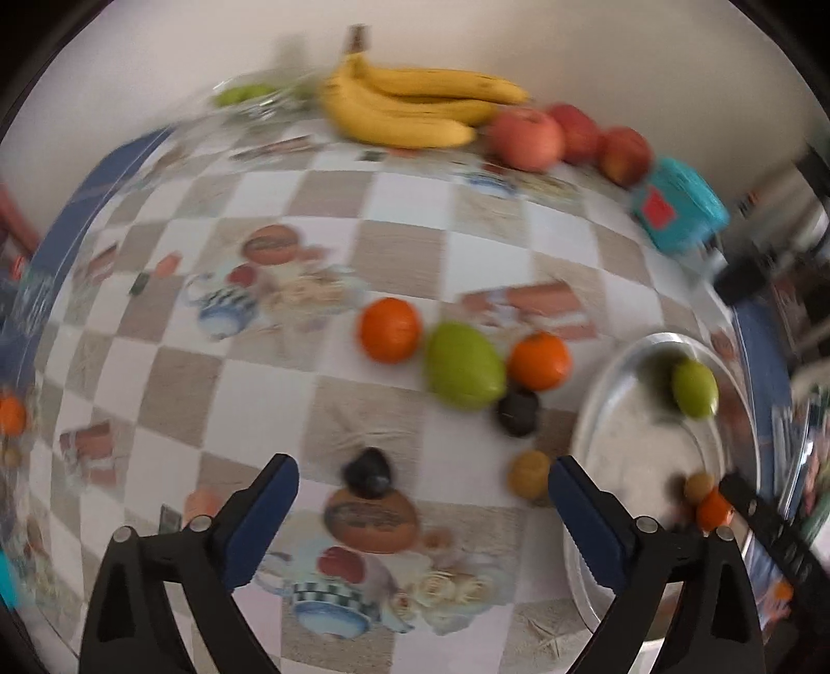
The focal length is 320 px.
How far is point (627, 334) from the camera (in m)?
0.208
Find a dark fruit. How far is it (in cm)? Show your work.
Position in the image: (517, 411)
Edges: (514, 436), (520, 388)
Size in pixels = sqrt((520 - 514)**2 + (436 - 388)**2) = 48 px
Physical size ~ 2.7 cm
Depth = focal length * physical size / size in pixels = 320 * 2.7 / 48 = 18.0 cm
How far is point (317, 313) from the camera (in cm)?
19.3
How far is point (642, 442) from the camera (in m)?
0.181
